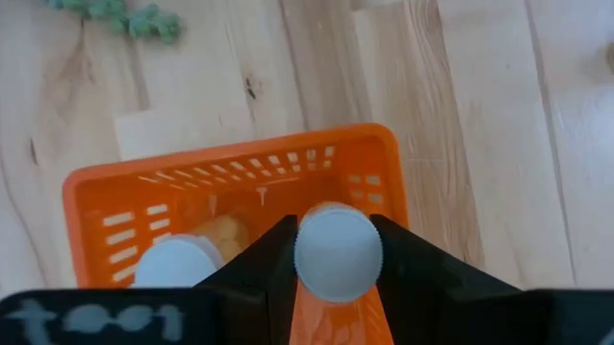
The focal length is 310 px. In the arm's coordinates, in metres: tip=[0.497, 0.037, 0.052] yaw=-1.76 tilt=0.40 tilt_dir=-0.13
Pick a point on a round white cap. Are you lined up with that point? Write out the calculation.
Round white cap: at (336, 251)
Spot straight below the gripper: (337, 229)
Offset right in the picture ≈ -0.001 m
Offset up in the picture ≈ -0.003 m
Picture right, in the arm's axes = (cos(yaw), sin(yaw)) = (cos(-1.76), sin(-1.76)) = (-0.188, -0.982)
Picture up, in the arm's axes = (-sin(yaw), cos(yaw)) = (0.982, -0.188)
Move = offset right * picture right + offset up * picture up = -0.001 * (-0.188, -0.982) + (-0.003) * (0.982, -0.188) = (-0.003, 0.002) m
Goal = tip + move = (0.497, 0.037) + (-0.003, 0.002) = (0.494, 0.039) m
Length of the move = sqrt((-0.003)^2 + 0.002^2) = 0.004 m
Lined up (within 0.02 m)? 0.004 < 0.02, so yes
